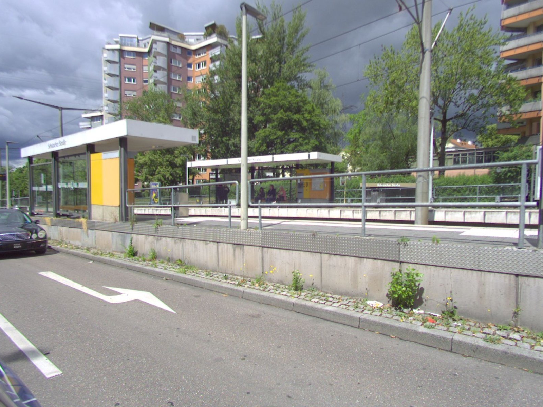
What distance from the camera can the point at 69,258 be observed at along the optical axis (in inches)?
385

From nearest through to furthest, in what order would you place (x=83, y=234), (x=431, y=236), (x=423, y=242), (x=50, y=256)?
(x=423, y=242), (x=431, y=236), (x=50, y=256), (x=83, y=234)

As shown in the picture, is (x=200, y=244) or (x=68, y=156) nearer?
(x=200, y=244)

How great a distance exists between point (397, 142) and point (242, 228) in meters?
34.8

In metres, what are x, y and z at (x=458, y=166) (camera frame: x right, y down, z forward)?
(2.15, -0.42, 3.90)

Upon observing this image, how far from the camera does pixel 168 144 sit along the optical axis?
426 inches

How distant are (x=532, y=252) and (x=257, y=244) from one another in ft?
12.3

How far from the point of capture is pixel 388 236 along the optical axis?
186 inches

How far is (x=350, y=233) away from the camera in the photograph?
551 cm

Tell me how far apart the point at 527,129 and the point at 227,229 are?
34.3 m

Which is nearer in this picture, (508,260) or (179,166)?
(508,260)

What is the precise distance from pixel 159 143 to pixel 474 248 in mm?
9006

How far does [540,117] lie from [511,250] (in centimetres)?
3414

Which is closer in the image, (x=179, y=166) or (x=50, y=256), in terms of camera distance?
(x=50, y=256)

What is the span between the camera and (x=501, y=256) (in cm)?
355

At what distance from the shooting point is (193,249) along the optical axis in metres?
7.10

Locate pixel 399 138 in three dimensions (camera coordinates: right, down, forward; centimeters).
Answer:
(1302, -640, 3451)

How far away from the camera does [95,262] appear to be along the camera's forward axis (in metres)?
9.07

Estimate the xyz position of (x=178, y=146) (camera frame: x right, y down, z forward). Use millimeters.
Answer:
(-3072, -1828, 11102)

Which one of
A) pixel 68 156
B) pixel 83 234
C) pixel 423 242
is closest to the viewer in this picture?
pixel 423 242

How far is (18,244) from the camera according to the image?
1030 cm

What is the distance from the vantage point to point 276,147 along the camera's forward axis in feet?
126

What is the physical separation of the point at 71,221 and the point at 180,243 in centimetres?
673
